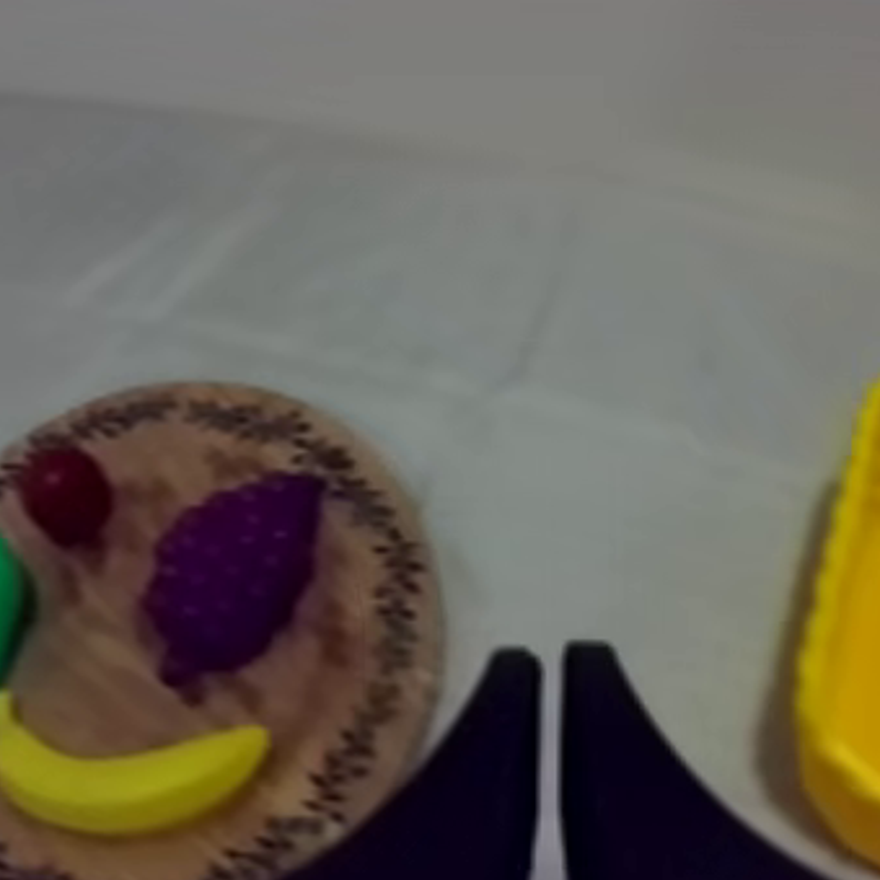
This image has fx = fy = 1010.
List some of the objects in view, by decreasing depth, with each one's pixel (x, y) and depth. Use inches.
- red toy fruit: [66, 493]; 17.9 in
- purple toy grapes: [234, 568]; 16.5 in

